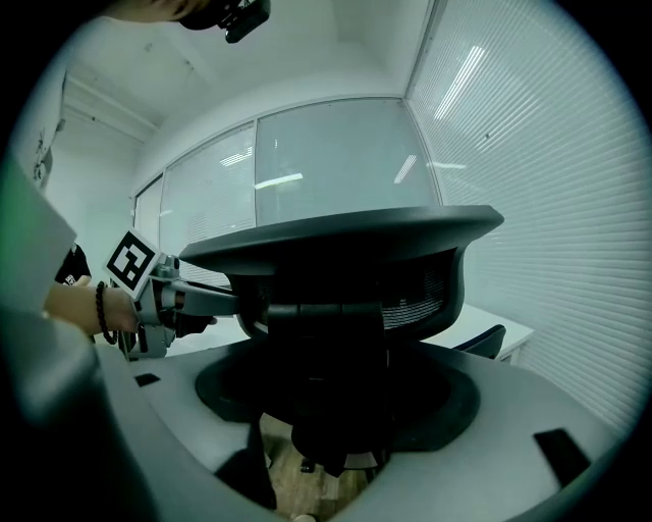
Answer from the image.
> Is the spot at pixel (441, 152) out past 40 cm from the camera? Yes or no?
Yes.
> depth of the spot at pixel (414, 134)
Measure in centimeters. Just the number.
87.7
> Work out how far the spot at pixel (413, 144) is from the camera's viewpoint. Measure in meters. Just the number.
0.879
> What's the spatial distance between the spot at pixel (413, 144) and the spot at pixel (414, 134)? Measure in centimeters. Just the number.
11.2
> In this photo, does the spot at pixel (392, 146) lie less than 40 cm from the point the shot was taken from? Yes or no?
No.
